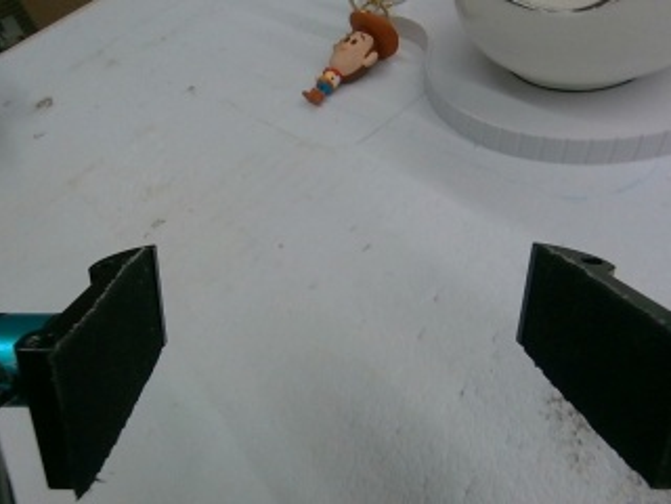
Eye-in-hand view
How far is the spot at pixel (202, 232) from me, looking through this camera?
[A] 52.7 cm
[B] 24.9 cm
[B]
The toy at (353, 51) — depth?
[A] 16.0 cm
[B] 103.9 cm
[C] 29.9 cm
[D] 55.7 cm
[C]
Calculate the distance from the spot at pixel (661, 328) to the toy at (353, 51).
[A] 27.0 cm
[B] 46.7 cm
[A]
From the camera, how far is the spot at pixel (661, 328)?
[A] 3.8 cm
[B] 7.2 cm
[B]
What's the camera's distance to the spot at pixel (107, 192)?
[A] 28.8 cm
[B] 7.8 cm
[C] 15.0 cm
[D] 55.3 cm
[A]
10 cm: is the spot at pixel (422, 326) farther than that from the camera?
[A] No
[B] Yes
[B]
